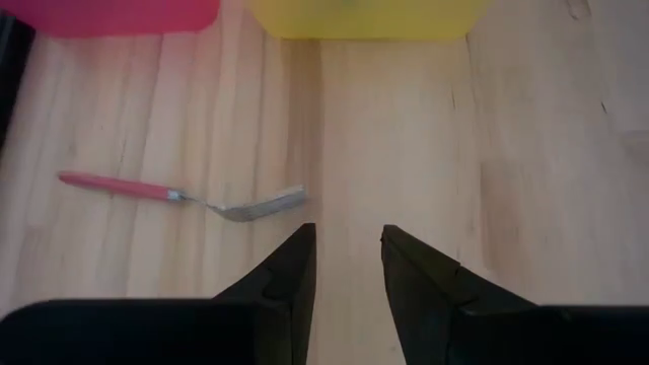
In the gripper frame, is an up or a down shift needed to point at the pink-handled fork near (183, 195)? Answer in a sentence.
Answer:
To aim directly at the pink-handled fork near (183, 195), the end effector must shift, in its own frame, down.
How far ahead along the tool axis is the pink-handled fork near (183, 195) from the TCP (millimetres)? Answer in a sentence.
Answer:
Along where the gripper points, the separation between its tips and the pink-handled fork near (183, 195) is 127 millimetres.
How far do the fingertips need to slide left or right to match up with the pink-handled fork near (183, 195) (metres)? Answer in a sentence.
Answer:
The TCP must translate sideways to align with the pink-handled fork near (183, 195), by 0.116 metres left.
